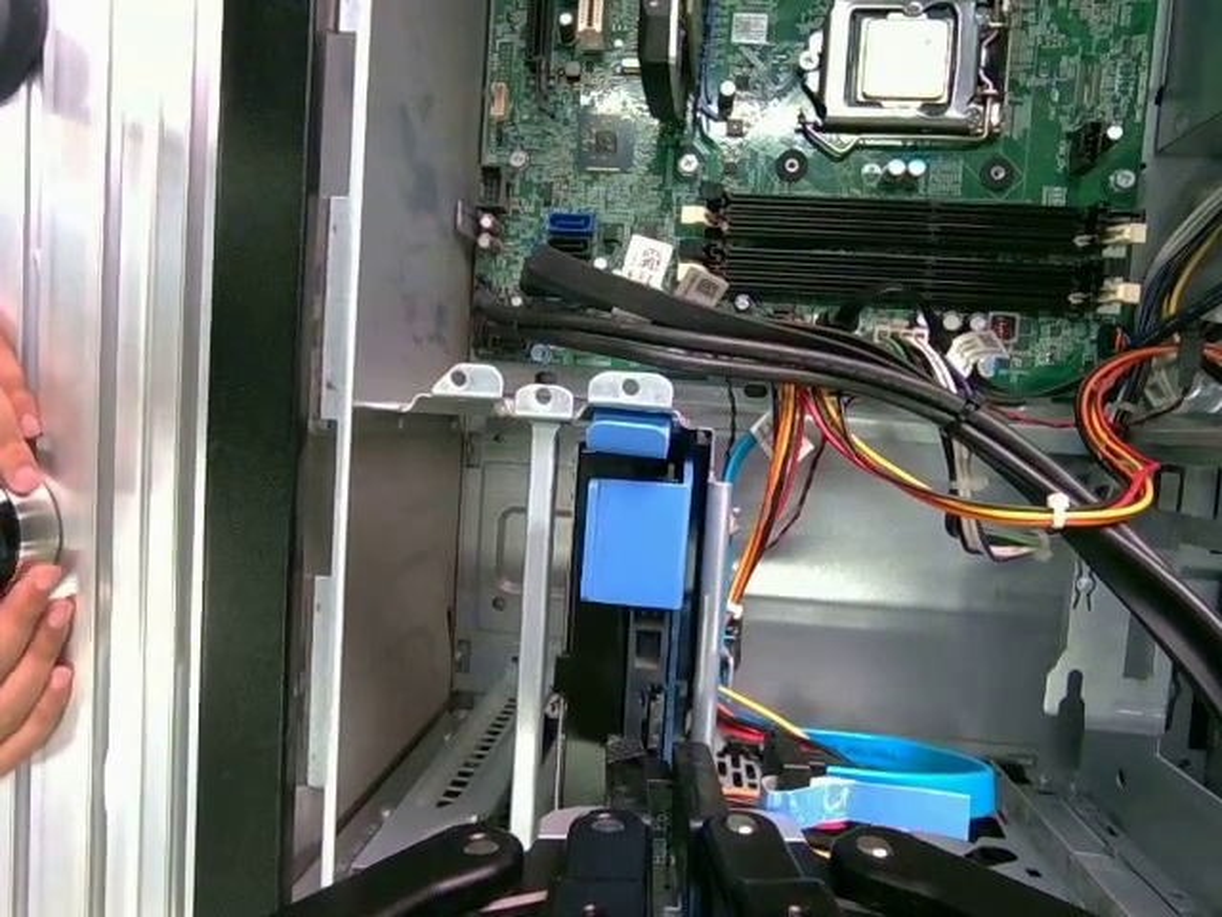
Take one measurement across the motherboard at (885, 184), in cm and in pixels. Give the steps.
Actual span ≈ 24.7 cm
Endpoints: (481, 160), (1138, 199)
Apparent span = √((1138 − 481)² + (199 − 160)²) = 658 px
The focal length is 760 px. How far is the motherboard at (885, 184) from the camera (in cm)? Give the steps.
Distance from the camera = focal length × actual span ÷ apparent span = 760 × 24.7 ÷ 658 = 28.5 cm
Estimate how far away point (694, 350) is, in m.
0.23
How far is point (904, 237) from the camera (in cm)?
27.8
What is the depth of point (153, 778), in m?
0.35
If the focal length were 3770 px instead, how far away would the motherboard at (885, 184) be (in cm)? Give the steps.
Distance from the camera = focal length × actual span ÷ apparent span = 3770 × 24.7 ÷ 658 = 141.5 cm
